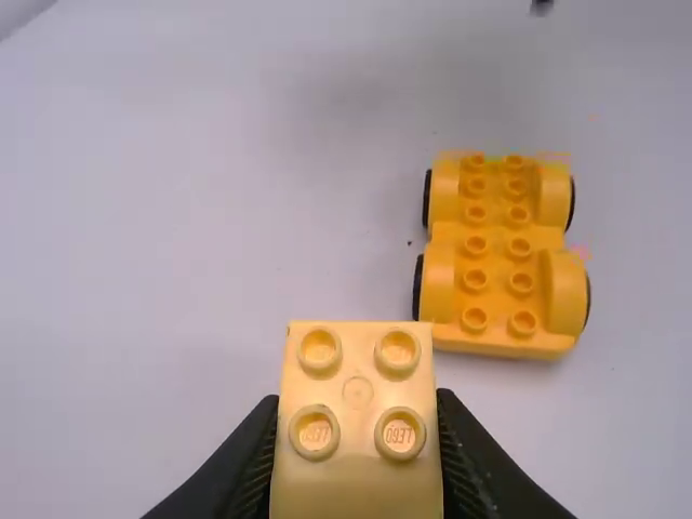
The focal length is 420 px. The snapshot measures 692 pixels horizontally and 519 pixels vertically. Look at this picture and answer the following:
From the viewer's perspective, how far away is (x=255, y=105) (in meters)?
0.274

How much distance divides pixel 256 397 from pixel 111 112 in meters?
0.238

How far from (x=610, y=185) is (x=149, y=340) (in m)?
0.225

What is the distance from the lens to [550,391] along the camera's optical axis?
0.496 ft

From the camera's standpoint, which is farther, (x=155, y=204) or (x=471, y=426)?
(x=155, y=204)

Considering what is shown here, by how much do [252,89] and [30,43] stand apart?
0.239m

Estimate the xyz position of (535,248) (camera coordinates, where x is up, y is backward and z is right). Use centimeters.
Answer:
(0.6, -16.0, 6.8)

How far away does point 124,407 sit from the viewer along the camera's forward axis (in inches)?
6.54

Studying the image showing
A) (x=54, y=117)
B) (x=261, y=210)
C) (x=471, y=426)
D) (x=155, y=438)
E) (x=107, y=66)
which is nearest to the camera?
(x=471, y=426)

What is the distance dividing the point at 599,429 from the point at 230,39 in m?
0.349

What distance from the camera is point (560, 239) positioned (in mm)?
161

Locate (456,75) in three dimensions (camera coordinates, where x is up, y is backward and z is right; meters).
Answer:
(0.120, -0.268, 0.065)

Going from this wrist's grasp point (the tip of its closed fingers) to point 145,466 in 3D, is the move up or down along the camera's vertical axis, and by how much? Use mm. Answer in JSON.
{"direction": "down", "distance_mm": 39}

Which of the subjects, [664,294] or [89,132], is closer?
[664,294]

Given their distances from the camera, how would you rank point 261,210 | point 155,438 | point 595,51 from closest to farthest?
point 155,438
point 261,210
point 595,51

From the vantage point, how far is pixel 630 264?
0.580 feet

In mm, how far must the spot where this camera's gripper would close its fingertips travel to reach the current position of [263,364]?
84

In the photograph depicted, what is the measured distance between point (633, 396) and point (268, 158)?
0.205 meters

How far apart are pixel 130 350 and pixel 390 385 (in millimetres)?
141

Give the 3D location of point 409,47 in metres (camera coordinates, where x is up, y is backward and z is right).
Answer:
(0.151, -0.294, 0.038)

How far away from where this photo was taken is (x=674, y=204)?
0.628 ft

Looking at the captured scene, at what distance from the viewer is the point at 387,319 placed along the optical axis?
0.575ft

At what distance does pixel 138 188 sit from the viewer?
0.787ft

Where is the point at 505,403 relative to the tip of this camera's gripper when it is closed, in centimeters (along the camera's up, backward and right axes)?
(-1.6, -5.6, 5.3)

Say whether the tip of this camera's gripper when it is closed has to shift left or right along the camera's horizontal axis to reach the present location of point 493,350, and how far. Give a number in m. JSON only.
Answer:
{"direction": "right", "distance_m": 0.048}

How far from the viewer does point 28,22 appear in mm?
408

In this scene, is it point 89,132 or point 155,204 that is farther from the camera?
point 89,132
